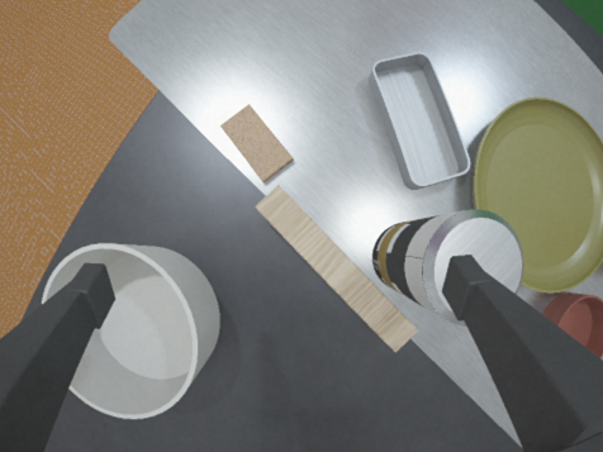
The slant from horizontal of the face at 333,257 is 0°.
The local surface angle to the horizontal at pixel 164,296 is 0°.
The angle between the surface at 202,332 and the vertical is 1°.
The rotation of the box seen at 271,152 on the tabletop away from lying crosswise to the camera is 53°.
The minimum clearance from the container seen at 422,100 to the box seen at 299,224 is 7.4 centimetres.
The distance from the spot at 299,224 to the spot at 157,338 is 15.2 centimetres.
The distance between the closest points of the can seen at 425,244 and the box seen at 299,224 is 0.7 centimetres.
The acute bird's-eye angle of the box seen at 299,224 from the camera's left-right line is 46°.
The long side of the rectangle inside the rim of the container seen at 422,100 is 10.1 centimetres.
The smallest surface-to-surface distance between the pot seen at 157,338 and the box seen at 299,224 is 6.6 centimetres.
